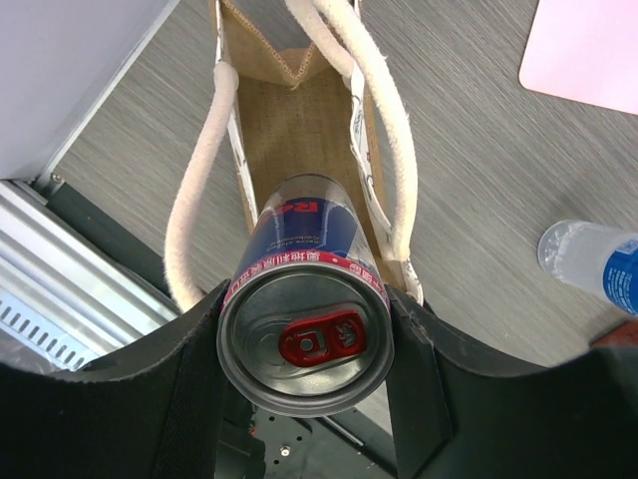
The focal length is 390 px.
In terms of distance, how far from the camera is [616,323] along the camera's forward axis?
43.4cm

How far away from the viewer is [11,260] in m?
0.390

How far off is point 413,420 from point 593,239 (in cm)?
33.8

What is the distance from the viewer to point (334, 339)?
110mm

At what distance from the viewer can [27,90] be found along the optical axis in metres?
0.312

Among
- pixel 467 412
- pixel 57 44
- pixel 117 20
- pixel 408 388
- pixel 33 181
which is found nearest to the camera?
pixel 467 412

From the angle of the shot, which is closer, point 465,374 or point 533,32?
point 465,374

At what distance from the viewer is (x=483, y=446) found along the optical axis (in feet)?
0.207

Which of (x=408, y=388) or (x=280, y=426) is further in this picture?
(x=280, y=426)

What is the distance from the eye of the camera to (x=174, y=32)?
35.6cm

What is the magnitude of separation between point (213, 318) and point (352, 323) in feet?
0.129

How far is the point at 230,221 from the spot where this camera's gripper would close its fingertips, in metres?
0.264

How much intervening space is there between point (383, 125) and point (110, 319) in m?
0.344

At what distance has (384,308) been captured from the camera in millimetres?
112

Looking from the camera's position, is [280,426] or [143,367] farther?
[280,426]

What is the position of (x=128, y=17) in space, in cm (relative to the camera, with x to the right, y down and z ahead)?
(-16.6, -19.4, 33.6)

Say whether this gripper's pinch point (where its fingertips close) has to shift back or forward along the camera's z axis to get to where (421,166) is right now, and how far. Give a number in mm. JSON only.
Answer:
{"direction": "forward", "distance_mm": 240}

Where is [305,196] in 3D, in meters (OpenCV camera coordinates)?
(-0.006, -0.019, 0.166)

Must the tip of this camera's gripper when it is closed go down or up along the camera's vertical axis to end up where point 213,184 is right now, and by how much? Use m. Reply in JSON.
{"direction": "up", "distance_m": 0.075}

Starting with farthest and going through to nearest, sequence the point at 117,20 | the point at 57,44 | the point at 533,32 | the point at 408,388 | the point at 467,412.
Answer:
1. the point at 533,32
2. the point at 117,20
3. the point at 57,44
4. the point at 408,388
5. the point at 467,412

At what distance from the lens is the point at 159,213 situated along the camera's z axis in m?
0.389

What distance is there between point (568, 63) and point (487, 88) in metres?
0.081

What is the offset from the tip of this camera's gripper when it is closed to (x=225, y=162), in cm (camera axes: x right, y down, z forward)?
(-8.9, -9.6, 23.3)

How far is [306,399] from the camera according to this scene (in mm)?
117

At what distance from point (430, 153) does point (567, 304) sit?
23.0cm

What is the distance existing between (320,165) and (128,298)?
0.242 meters

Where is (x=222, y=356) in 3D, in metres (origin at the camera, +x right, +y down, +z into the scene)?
(-0.028, 0.033, 0.113)
